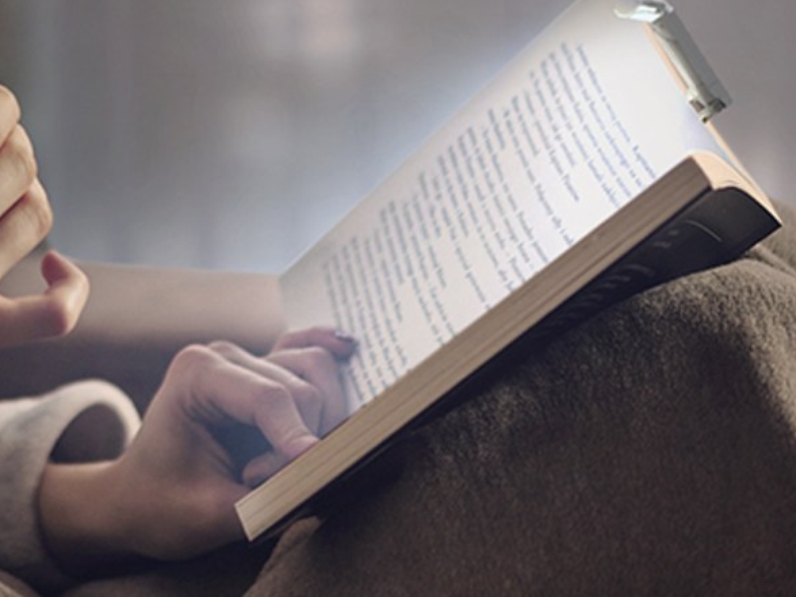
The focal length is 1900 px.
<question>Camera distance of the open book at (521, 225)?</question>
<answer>0.646m from the camera.</answer>
